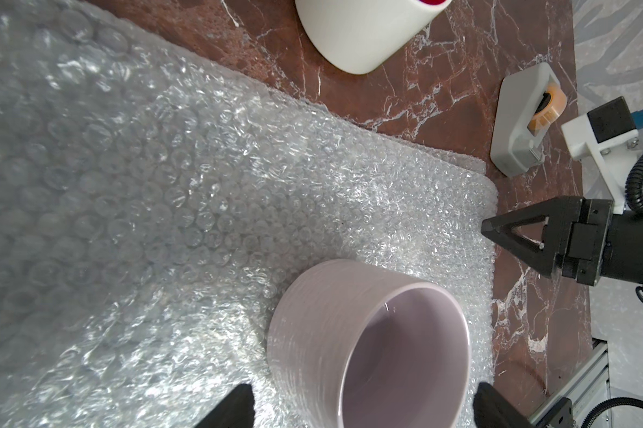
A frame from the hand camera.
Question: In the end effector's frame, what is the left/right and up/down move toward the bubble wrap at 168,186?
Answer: 109 mm to the left, then 45 mm up

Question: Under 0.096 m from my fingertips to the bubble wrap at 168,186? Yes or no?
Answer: No

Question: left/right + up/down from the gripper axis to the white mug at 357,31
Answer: 3 mm to the left, then 122 mm up

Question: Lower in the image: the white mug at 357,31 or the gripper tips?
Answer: The gripper tips

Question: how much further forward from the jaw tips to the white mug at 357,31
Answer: 154 mm

